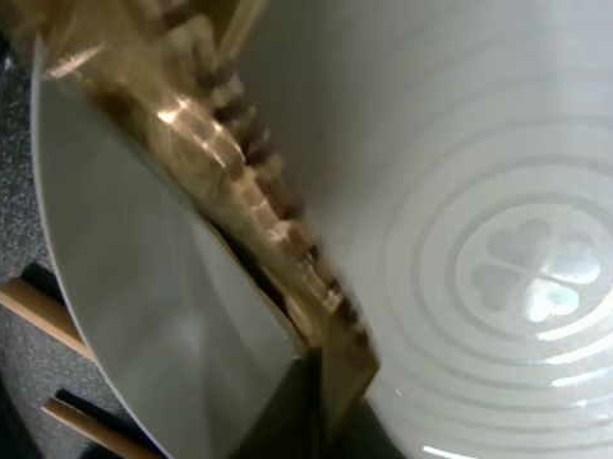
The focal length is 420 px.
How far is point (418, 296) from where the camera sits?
0.09 m

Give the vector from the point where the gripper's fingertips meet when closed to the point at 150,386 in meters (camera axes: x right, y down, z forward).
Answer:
(-0.039, 0.002, 0.003)

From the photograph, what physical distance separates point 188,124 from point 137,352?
0.05m

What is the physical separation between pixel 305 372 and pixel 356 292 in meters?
0.02

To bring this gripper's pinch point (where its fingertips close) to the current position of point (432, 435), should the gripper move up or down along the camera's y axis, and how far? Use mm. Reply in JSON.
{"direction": "down", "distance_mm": 17}

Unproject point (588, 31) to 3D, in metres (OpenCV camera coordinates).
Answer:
(0.044, -0.031, 0.063)

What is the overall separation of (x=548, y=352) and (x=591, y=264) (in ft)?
0.07

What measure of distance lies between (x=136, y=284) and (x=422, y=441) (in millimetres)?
80

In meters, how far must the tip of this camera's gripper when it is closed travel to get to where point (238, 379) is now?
0.02

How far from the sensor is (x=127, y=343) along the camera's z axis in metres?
0.09

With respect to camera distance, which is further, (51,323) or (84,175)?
(51,323)

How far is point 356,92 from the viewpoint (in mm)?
73

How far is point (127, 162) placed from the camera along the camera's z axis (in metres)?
0.08

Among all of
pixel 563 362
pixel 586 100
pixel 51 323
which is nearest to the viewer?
pixel 586 100

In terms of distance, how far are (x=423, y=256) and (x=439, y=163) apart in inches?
0.75

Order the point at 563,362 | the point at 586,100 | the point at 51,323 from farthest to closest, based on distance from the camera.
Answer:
the point at 51,323 > the point at 563,362 > the point at 586,100

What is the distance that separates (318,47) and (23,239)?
3.66 inches

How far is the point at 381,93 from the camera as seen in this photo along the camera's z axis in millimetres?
72

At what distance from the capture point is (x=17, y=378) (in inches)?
5.35

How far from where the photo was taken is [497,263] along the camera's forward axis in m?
0.08

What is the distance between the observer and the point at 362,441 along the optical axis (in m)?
0.06

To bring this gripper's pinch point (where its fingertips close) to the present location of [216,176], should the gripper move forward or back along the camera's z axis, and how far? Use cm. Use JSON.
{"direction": "back", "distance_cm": 1.7}

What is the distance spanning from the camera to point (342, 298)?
0.09 metres

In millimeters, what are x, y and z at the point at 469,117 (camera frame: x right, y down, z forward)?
(29, -20, 72)

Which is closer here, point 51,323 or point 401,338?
point 401,338

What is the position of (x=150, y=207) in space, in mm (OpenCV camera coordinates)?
(-32, -5, 86)

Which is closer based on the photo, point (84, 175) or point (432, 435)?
point (84, 175)
